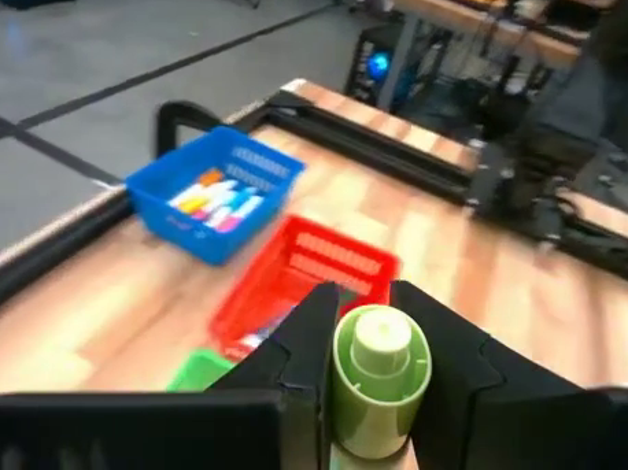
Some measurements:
Would swinging the camera right bring the green basket seen at (206, 366) closer to the middle of the image?
Options: no | yes
no
Turning the photo upside down by spinning it 180 degrees, on which side would the green basket seen at (206, 366) appear, right or left?
Options: left | right
right
